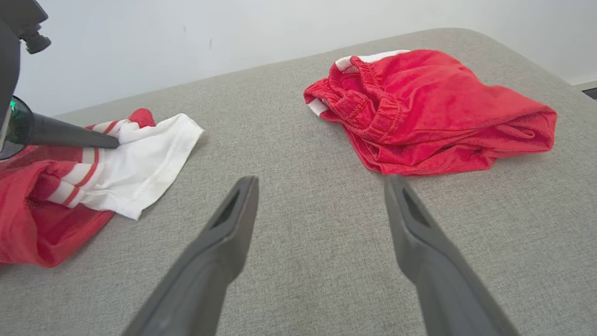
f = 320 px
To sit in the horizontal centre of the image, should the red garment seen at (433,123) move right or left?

left

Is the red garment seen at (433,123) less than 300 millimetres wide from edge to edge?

Yes

